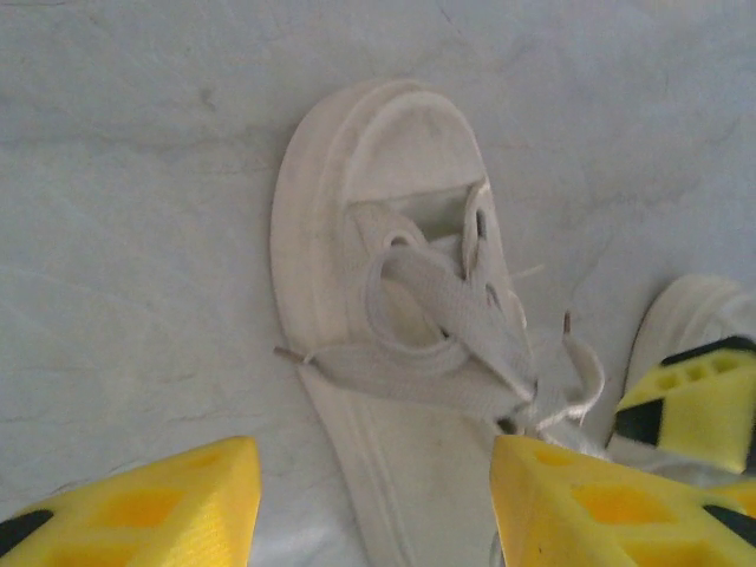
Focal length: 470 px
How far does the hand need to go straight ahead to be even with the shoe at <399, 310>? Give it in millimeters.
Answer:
77 mm.
